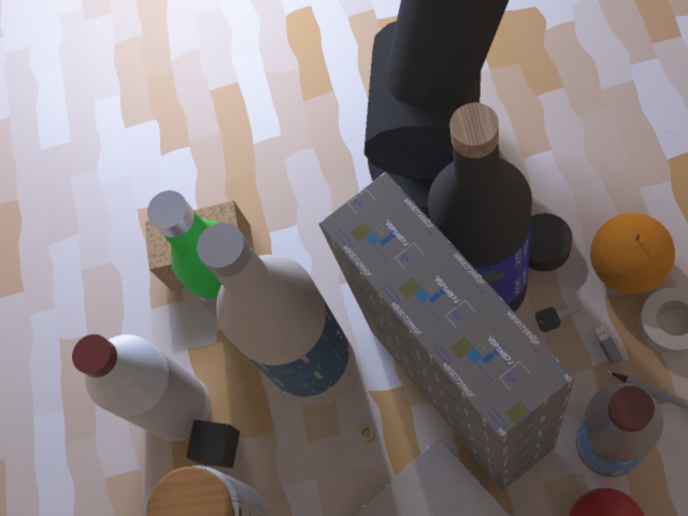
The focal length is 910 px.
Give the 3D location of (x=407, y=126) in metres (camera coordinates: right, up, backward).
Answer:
(0.050, 0.104, -0.712)

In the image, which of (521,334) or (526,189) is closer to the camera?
(521,334)

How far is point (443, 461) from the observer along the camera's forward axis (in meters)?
0.760

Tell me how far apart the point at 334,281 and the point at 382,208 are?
27.3 cm

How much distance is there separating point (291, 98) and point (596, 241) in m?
0.351

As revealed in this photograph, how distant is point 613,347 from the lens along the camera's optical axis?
78.4cm

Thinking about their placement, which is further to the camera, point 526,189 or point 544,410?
point 526,189

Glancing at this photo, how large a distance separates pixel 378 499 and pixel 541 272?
25.4 centimetres

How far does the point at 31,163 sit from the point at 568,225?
1.844 feet

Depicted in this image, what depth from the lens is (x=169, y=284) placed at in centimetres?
87.2

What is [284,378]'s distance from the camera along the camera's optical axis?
0.727 meters

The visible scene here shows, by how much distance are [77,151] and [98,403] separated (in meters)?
0.354

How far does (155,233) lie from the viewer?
0.846m

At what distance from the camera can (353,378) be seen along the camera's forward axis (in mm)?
826

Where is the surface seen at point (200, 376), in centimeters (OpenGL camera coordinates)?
(-13.5, -11.2, -85.2)

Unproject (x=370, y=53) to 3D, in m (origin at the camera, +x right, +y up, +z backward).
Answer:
(0.028, 0.214, -0.949)

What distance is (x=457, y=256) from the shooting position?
22.74 inches

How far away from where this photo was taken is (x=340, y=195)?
895 millimetres

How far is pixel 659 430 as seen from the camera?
659 millimetres

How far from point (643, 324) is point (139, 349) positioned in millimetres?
425
